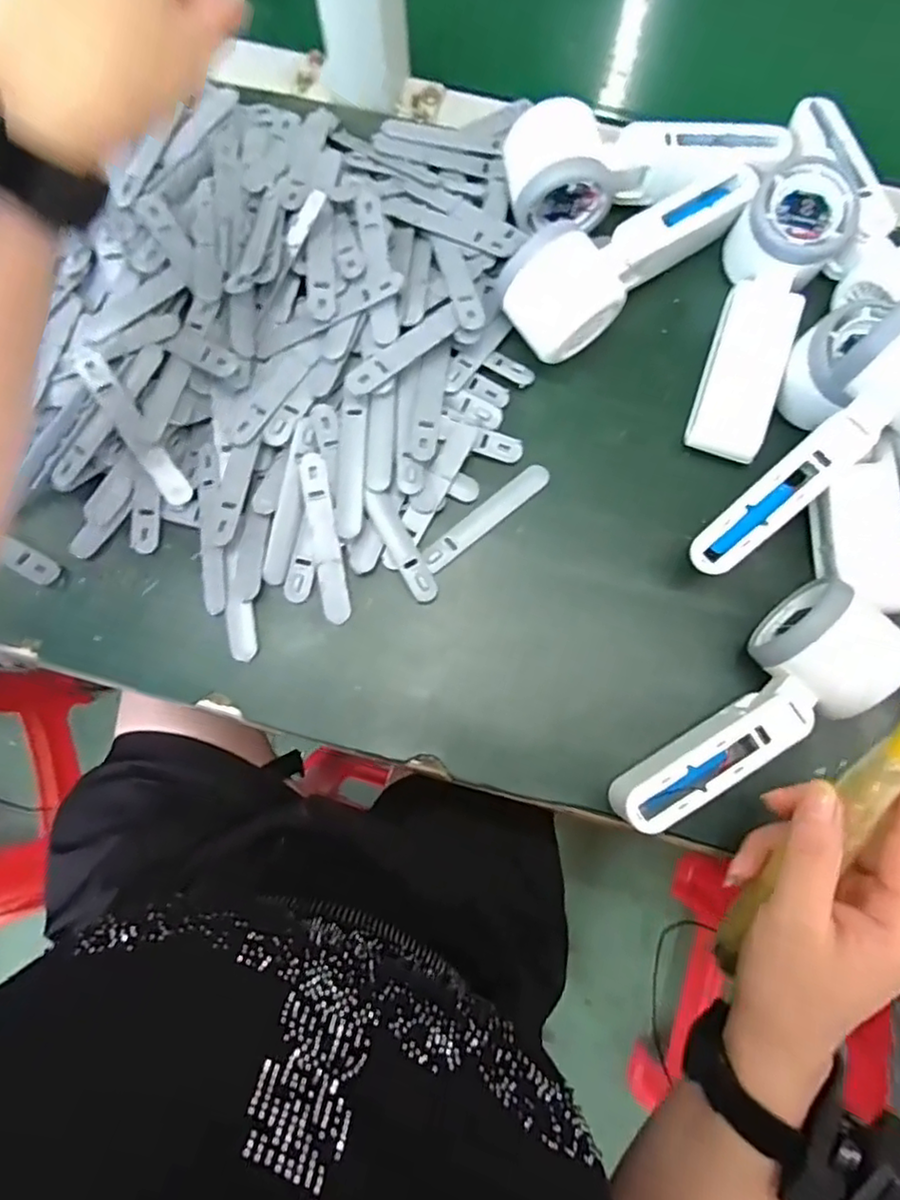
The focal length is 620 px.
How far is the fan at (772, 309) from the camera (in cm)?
36.7
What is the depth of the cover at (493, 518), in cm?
36.2
